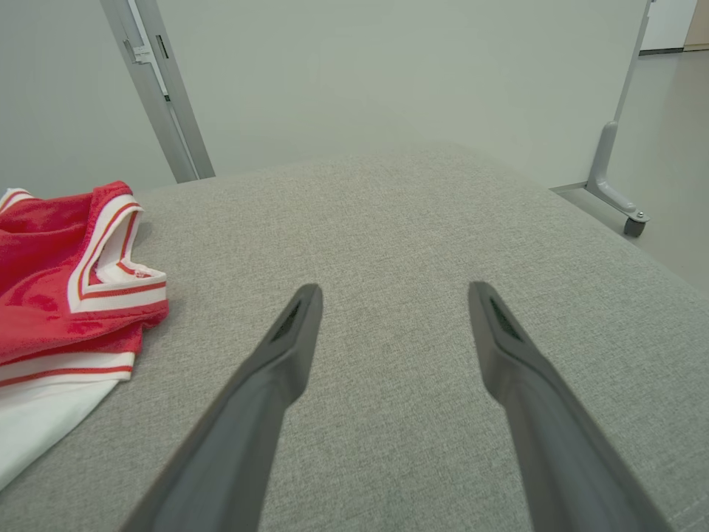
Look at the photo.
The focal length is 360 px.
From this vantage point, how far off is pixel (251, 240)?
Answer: It's 0.321m away.
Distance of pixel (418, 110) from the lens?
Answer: Somewhere near 0.774m.
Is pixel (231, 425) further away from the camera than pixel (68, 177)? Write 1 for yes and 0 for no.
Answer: 0
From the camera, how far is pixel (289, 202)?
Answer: Close to 0.376m.
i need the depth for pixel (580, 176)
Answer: It's 0.995m away.
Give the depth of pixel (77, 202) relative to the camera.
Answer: 0.303m, roughly.
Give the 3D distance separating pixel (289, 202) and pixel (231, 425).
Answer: Roughly 0.327m.
